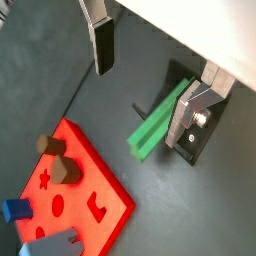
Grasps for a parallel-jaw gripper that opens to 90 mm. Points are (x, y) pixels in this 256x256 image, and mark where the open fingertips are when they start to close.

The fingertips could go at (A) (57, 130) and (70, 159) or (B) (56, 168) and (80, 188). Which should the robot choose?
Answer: B

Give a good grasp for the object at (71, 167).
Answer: [[66, 191], [71, 150]]

